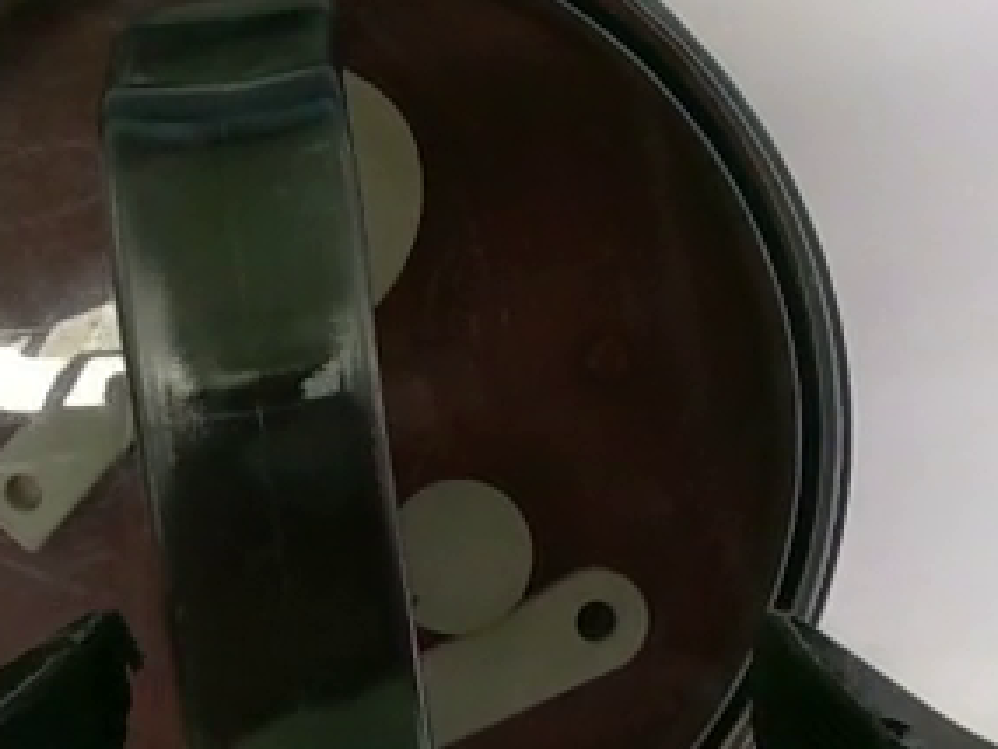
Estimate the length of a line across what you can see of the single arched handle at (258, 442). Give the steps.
True size ≈ 2.3 cm
Endpoints: (143, 457), (382, 427)
Size in pixels = √((382 - 143)² + (457 - 427)²) = 241 px
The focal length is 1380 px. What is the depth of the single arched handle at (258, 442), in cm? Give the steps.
Depth = focal length · true size / size in pixels = 1380 · 2.3 / 241 = 13.2 cm
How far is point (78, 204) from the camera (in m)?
0.163
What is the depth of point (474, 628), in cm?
18.7
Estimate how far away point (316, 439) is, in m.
0.133
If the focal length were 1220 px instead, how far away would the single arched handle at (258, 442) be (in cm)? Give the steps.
Depth = focal length · true size / size in pixels = 1220 · 2.3 / 241 = 11.6 cm
